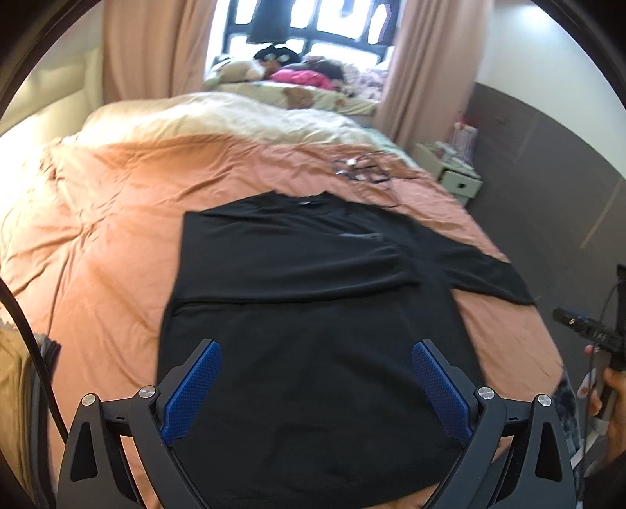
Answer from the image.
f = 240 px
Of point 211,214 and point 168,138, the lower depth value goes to point 211,214.
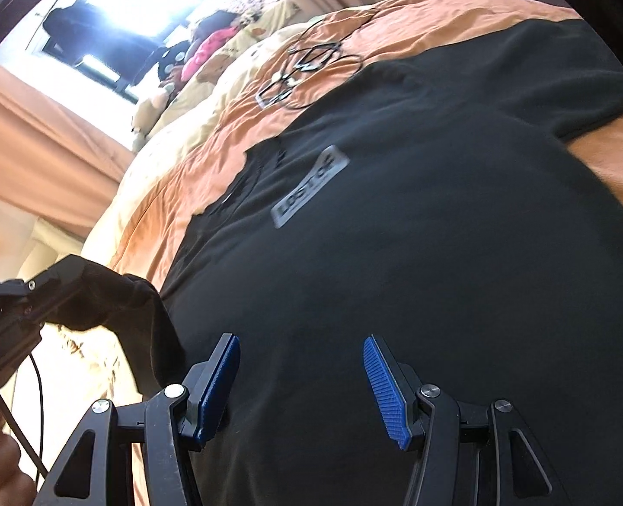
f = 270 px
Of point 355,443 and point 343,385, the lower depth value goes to point 355,443.
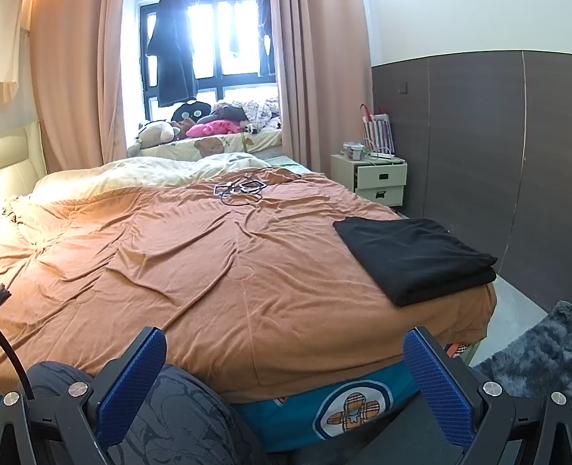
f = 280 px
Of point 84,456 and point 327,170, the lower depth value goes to point 84,456.
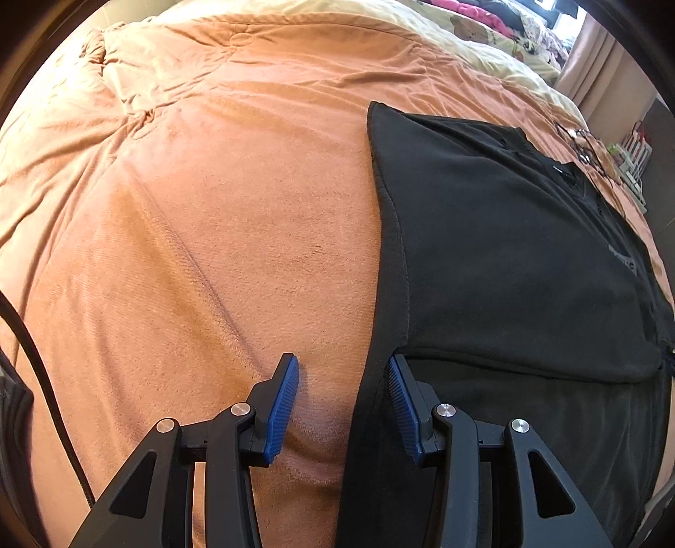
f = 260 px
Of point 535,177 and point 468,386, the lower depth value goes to point 468,386.
